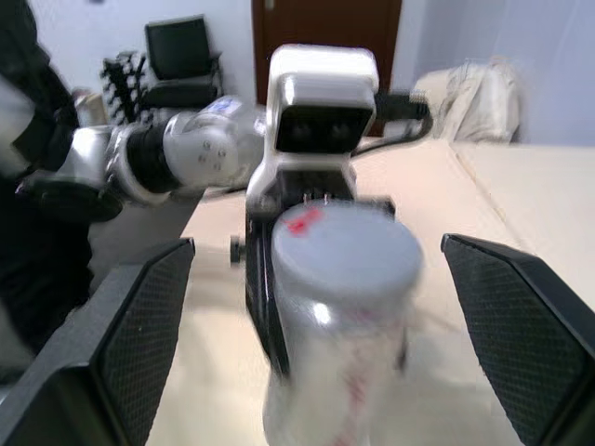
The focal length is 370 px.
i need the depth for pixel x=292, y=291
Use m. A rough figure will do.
Roughly 0.11 m.
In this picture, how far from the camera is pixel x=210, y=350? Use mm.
Roughly 295 mm.
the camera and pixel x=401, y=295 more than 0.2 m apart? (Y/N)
N.
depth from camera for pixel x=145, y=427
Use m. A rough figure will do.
Roughly 0.07 m.
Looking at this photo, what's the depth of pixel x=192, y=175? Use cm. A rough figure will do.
Roughly 27 cm.
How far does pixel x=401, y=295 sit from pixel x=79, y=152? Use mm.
Roughly 284 mm.
